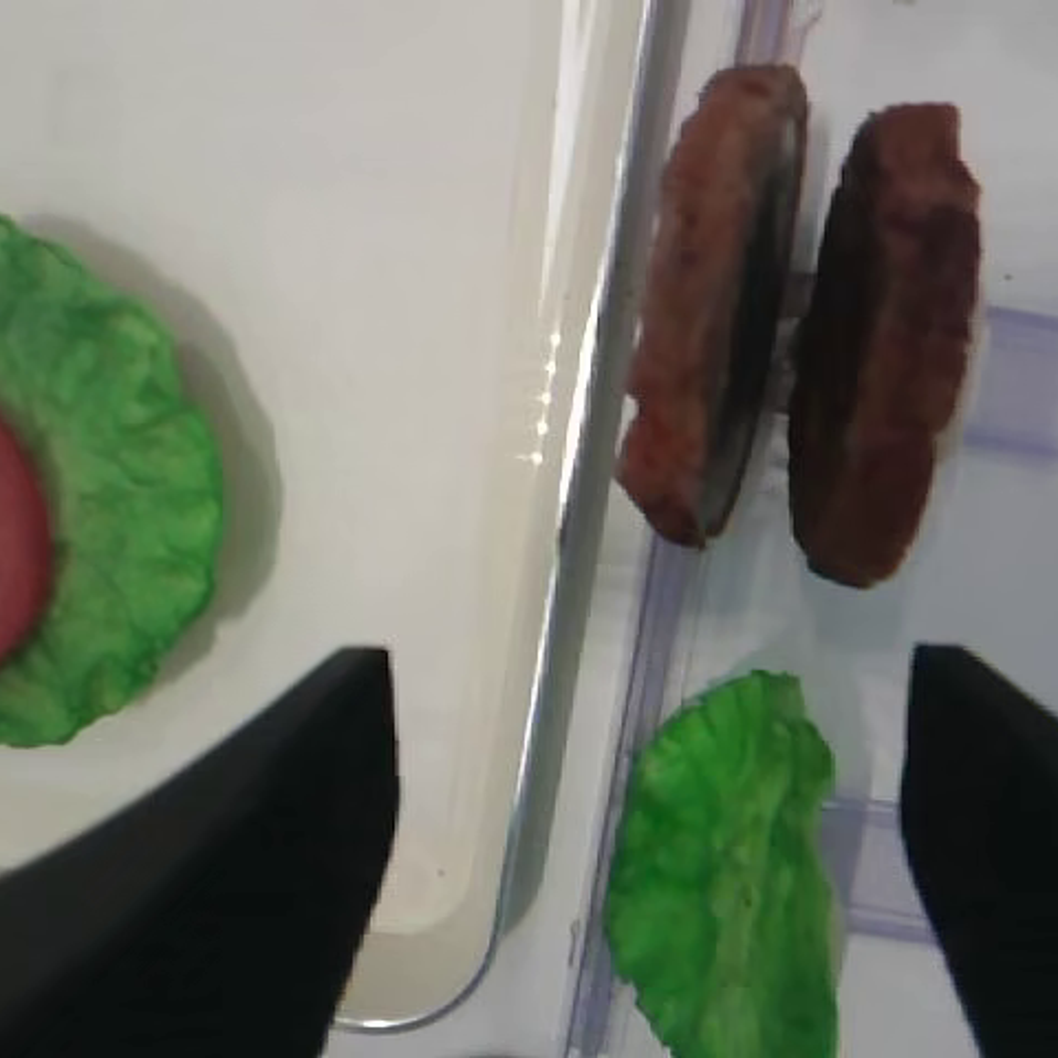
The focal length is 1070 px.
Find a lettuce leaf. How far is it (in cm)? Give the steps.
Pixel: (65, 353)
Opposite edges: (81, 263), (81, 728)
Size in the image = 728 - 263 = 465 px
True size ≈ 10.4 cm
Distance = focal length · true size / size in the image = 1070 · 10.4 / 465 = 23.9 cm
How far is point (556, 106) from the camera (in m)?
0.249
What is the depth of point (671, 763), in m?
0.256
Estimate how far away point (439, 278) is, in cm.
25.3
